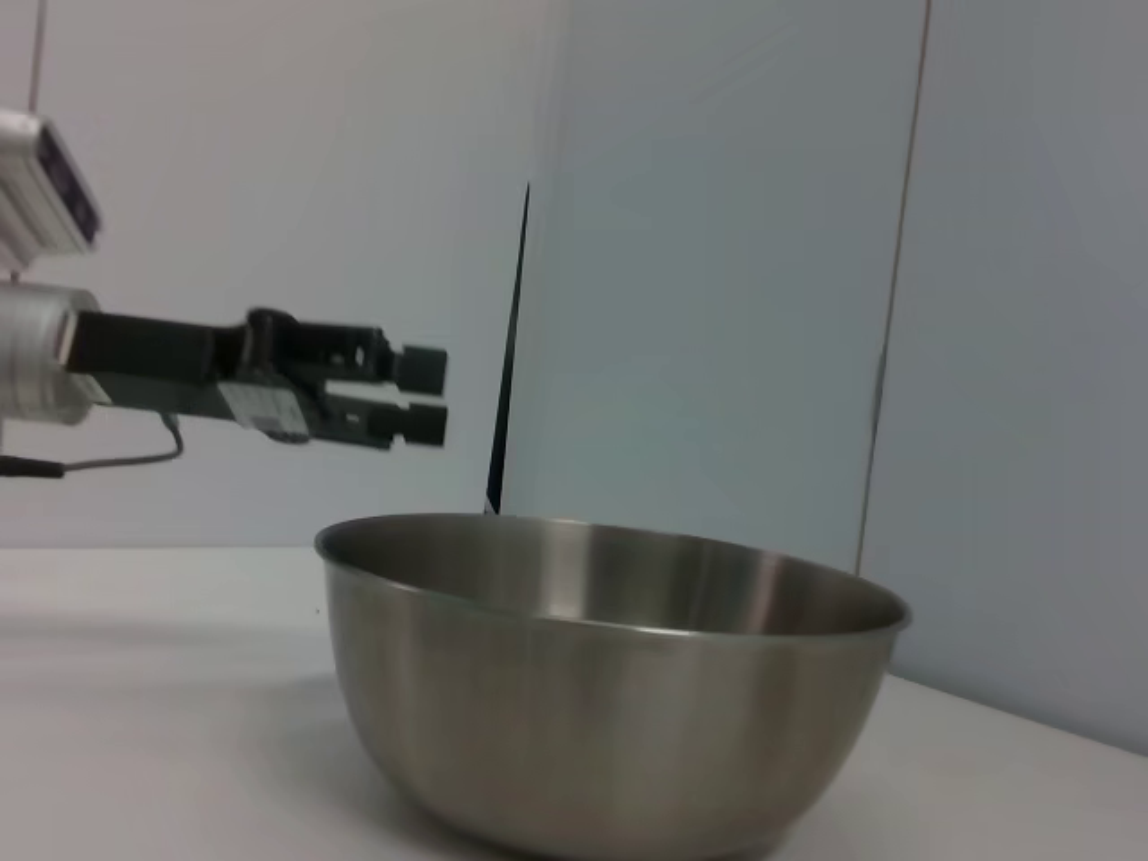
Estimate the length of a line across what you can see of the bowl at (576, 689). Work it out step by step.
True size ≈ 17.8 cm
Opposite edges: (336, 662), (861, 725)
Size in the image = √((861 − 336)² + (725 − 662)²) = 529 px
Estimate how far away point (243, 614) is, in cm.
63.7
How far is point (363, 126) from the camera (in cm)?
88.5
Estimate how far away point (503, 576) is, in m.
0.51
